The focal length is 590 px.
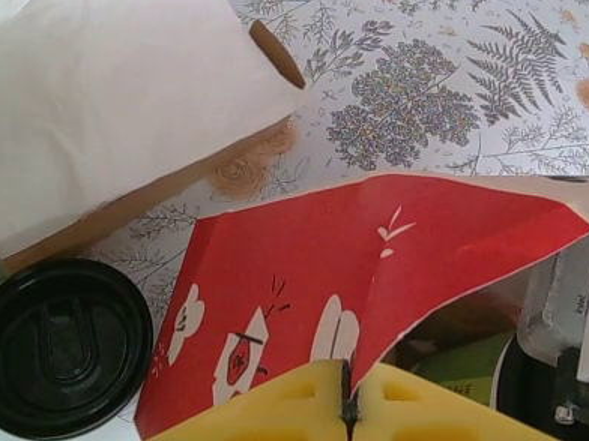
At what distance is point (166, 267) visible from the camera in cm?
37.4

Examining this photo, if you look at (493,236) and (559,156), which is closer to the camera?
(493,236)

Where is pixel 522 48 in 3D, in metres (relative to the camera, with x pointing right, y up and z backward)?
(0.219, 0.165, -0.538)

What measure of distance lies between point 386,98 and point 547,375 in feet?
0.964

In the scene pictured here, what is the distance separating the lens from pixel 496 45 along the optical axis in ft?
1.736

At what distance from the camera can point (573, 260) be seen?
0.562ft

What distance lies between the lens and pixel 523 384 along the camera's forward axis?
23.2 centimetres

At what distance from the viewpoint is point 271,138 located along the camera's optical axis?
427mm

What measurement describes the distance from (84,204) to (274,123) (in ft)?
0.396

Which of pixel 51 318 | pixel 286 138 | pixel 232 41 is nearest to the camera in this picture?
pixel 51 318

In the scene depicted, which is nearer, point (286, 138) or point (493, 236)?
point (493, 236)

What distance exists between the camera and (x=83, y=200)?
319mm

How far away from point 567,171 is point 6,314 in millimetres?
437

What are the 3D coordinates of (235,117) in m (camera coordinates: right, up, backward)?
(-0.036, 0.063, -0.359)

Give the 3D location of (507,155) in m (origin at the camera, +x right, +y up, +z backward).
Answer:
(0.181, 0.055, -0.484)

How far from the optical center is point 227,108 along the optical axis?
1.186ft

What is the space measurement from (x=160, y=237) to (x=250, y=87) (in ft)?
0.365

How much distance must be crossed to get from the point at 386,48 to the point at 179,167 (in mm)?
240

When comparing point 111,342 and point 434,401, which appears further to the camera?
point 111,342

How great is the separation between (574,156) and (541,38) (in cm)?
13.2

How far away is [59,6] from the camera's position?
36.6 cm

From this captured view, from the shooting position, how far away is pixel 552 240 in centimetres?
8.2

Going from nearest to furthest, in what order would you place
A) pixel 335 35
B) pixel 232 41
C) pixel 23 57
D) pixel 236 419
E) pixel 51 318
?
pixel 236 419 < pixel 51 318 < pixel 23 57 < pixel 232 41 < pixel 335 35
